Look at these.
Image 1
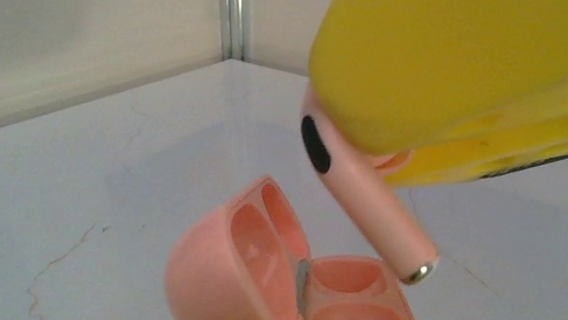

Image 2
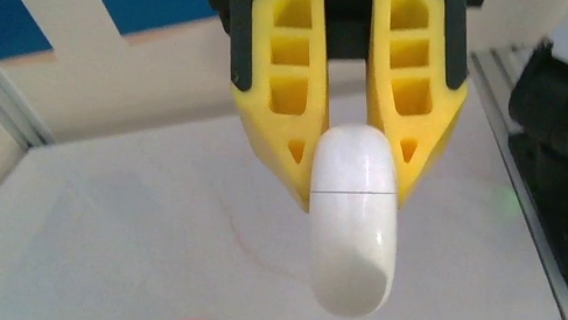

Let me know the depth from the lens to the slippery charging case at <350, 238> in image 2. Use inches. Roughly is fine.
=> 4 inches from the camera.
